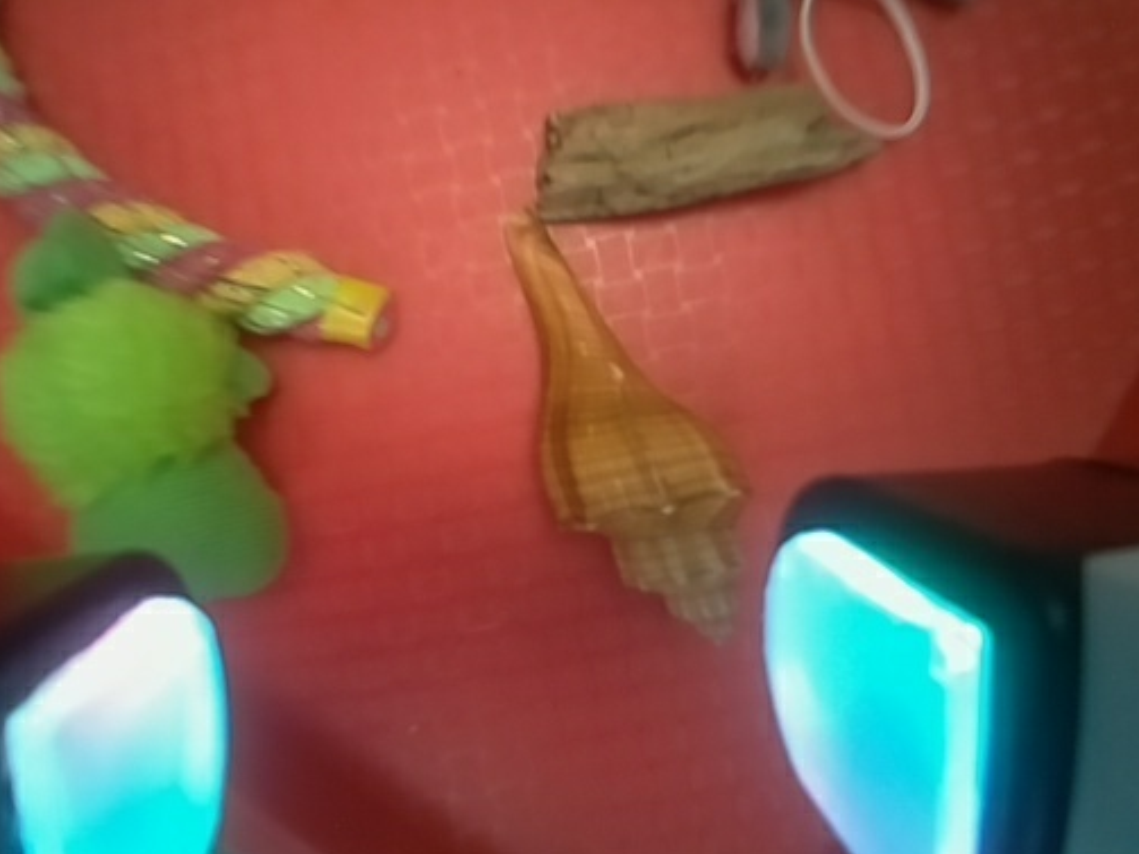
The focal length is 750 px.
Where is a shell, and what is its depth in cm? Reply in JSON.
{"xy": [619, 440], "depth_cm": 12.6}
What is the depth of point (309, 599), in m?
0.153
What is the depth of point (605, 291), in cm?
15.2
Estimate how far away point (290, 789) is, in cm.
14.6
